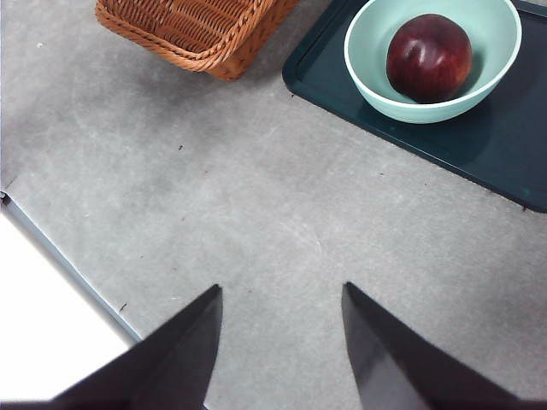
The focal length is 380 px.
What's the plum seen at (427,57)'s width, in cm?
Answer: 6.3 centimetres
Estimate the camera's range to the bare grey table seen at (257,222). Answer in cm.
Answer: 33.1 centimetres
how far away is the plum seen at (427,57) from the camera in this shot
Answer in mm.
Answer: 277 millimetres
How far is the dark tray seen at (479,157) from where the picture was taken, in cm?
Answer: 29.6 centimetres
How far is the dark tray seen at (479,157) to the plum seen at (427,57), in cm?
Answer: 8.5 centimetres
